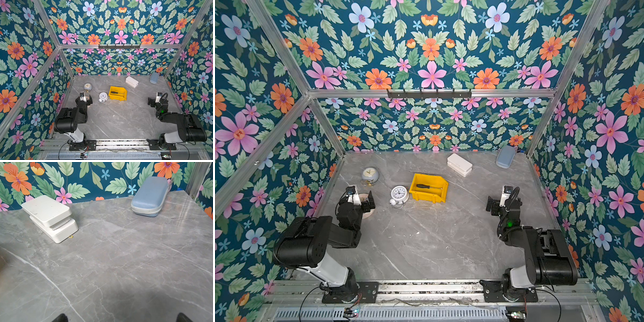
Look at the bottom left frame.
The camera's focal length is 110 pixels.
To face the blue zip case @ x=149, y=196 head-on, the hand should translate three inches right and three inches up.
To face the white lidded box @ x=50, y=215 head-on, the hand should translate six inches left and two inches up.
